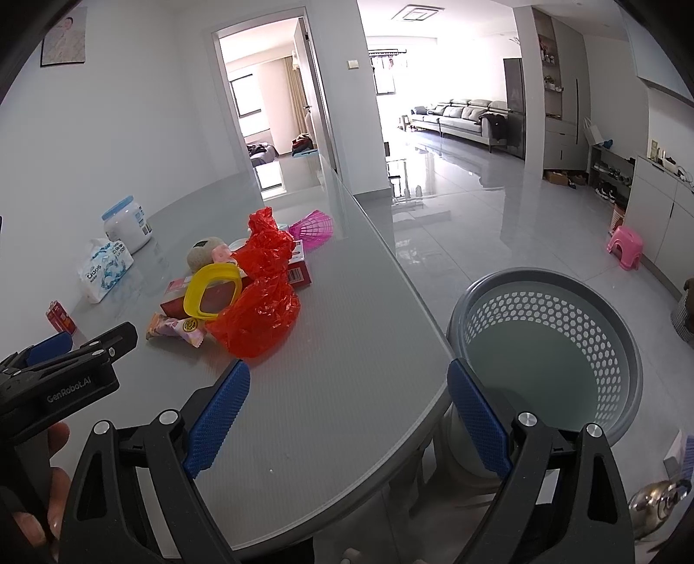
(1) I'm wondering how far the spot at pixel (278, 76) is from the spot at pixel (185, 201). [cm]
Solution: 558.4 cm.
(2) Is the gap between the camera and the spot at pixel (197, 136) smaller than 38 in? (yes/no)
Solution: No.
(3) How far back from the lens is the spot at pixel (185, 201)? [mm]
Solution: 906 mm.
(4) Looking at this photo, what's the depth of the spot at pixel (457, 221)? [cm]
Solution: 189.0 cm.
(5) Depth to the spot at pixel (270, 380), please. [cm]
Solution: 23.0 cm.
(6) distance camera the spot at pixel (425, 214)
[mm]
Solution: 2047 mm.
